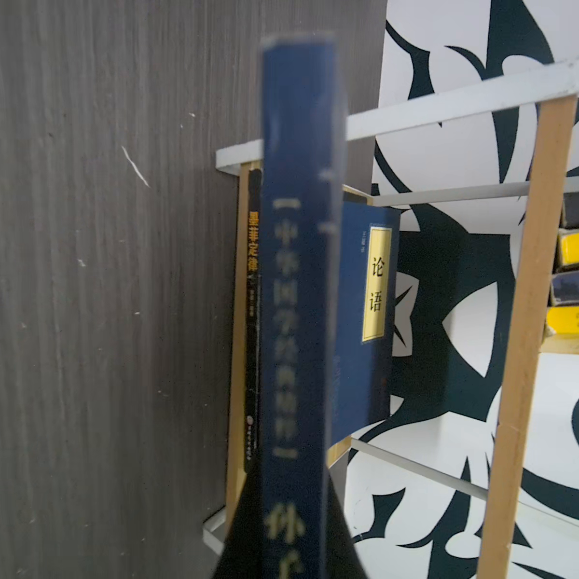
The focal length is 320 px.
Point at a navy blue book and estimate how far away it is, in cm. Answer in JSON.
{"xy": [300, 539], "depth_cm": 5.1}
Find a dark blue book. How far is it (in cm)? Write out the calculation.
Pixel: (368, 224)
Endpoints: (358, 429), (371, 206)
Apparent size = √((371 − 358)² + (429 − 206)²) = 223 px
True size ≈ 17.7 cm
Depth = focal length × true size / apparent size = 320 × 17.7 / 223 = 25.4 cm
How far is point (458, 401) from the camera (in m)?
0.45
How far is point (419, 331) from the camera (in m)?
0.47
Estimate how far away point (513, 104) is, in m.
0.13
